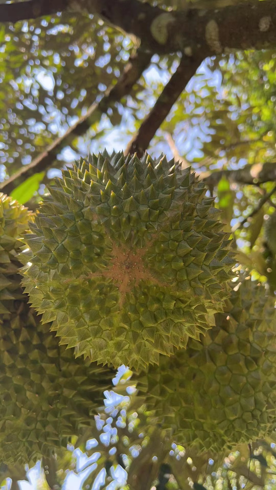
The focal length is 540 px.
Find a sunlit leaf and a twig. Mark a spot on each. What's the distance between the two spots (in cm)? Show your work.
Sunlit leaf: at (27, 188), depth ~ 83.2 cm
Twig: at (163, 105), depth ~ 76.8 cm
Difference in the image plane ~ 23.3 cm
Depth difference = 83.2 - 76.8 = 6.4 cm
Total distance = sqrt(difference in the image plane**2 + depth difference**2) = sqrt(23.3**2 + 6.4**2) = 24.2 cm
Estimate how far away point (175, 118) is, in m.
1.122
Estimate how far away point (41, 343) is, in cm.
65.9
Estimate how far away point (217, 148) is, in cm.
102.3
